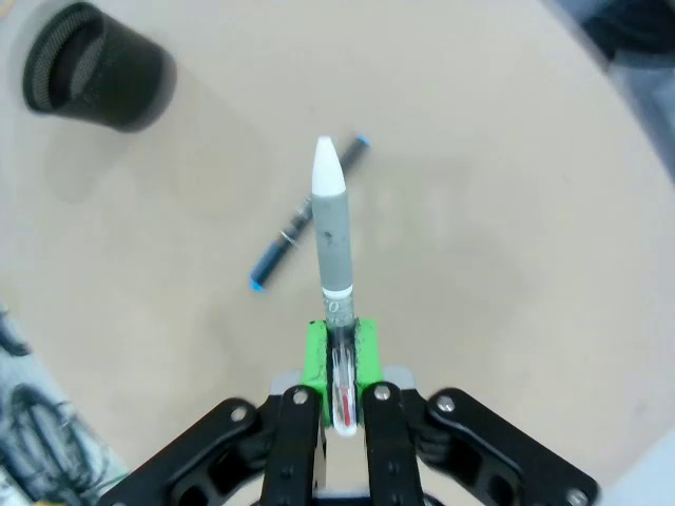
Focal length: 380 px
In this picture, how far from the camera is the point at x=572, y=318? 26.6 cm
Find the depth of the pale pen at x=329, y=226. 11.3 cm
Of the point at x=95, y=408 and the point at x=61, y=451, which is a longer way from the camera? the point at x=61, y=451
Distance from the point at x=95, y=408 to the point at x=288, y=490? 35.9 cm
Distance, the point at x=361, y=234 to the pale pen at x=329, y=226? 15.8 cm
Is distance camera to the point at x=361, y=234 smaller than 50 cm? yes
